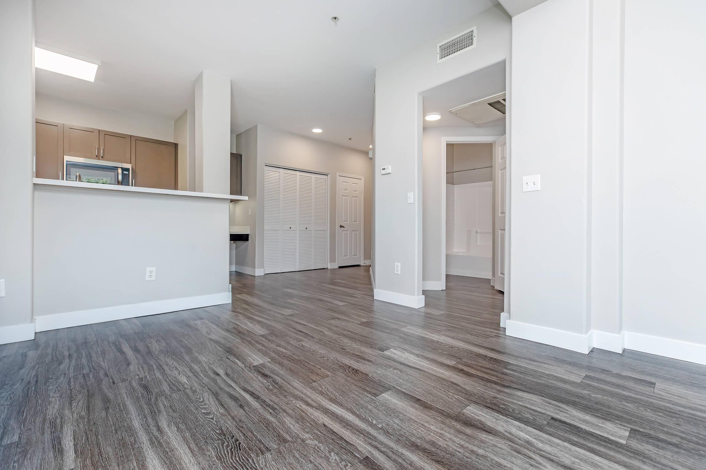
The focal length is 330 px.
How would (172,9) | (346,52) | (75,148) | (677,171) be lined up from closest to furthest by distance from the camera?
(677,171)
(172,9)
(346,52)
(75,148)

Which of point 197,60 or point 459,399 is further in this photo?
point 197,60

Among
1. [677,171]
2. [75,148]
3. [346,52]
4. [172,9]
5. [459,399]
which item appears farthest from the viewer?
[75,148]

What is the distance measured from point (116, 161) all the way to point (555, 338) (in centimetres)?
544

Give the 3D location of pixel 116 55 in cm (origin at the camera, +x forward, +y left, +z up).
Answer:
(326, 234, 179)

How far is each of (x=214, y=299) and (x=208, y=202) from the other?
3.17 ft

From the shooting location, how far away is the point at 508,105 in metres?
2.42

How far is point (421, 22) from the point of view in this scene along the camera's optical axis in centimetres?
277

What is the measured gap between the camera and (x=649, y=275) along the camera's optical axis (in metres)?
2.00

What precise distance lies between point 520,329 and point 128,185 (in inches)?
198

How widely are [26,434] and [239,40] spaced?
3.12 metres

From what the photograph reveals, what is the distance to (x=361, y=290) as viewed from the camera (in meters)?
4.14

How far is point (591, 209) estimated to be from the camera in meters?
2.09

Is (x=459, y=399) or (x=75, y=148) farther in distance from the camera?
(x=75, y=148)

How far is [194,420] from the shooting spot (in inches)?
50.4

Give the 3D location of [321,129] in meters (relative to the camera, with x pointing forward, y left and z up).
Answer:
(5.69, 0.55, 1.82)

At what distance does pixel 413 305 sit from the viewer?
3215mm

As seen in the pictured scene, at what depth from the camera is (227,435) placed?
3.88 feet

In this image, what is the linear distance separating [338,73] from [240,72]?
1087mm

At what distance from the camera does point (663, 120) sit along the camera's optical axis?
1.94 meters

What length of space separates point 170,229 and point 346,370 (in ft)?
7.27

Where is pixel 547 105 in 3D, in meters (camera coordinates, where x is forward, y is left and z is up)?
(2.19, -1.29, 0.86)

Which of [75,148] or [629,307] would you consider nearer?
[629,307]
